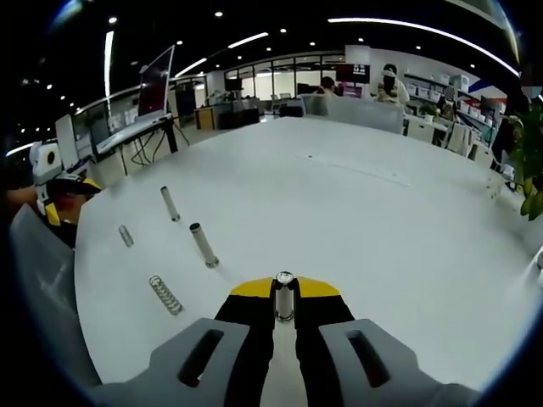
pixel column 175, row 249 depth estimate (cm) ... 20.4
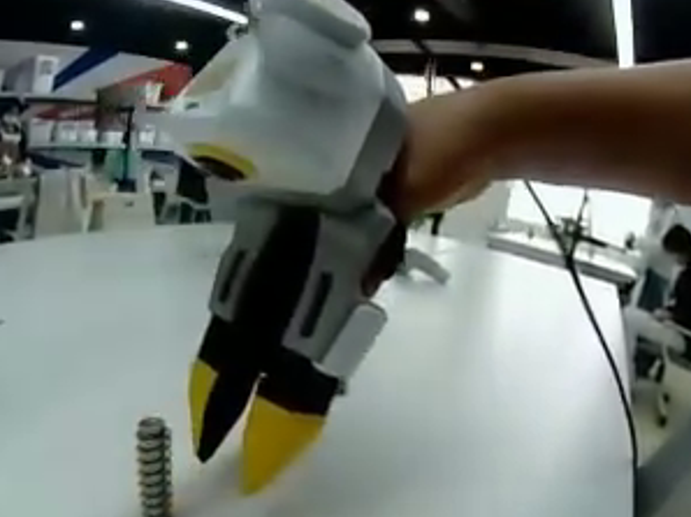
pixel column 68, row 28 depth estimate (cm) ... 438.2
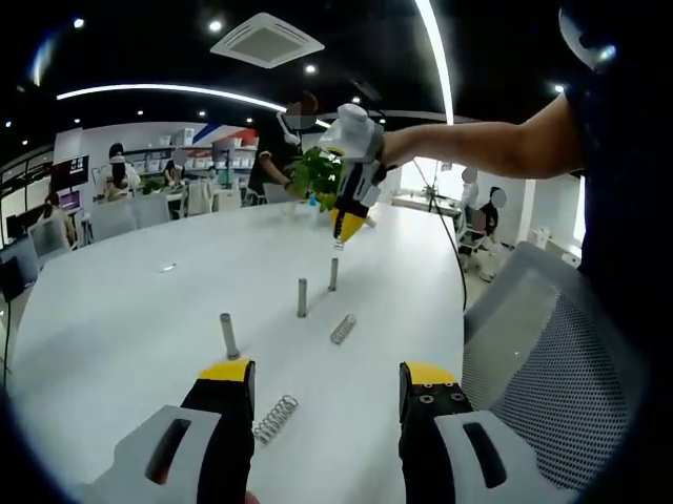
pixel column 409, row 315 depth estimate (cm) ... 32.8
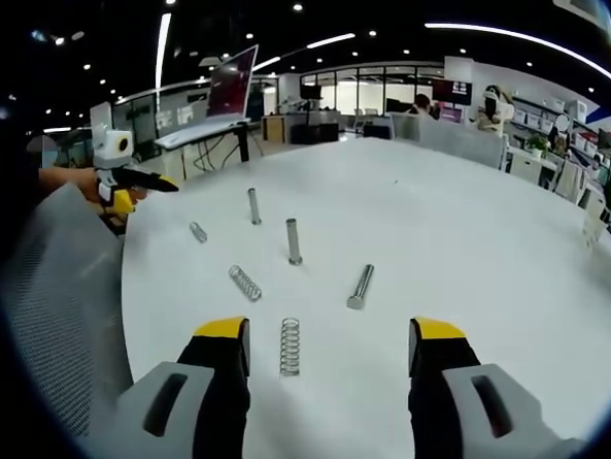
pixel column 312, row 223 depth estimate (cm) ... 34.3
